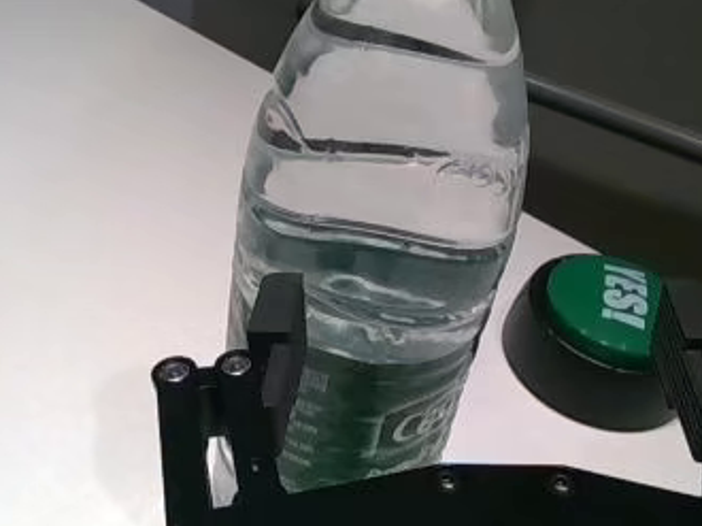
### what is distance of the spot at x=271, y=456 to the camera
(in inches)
Roughly 5.4 in from the viewpoint.

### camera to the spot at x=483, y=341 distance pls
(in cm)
37.3 cm from the camera.

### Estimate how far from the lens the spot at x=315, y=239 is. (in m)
Depth: 0.165 m.

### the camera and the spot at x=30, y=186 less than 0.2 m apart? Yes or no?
No

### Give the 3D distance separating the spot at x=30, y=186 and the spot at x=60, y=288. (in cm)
They're about 7.9 cm apart.

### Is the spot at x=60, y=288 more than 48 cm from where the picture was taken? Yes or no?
No

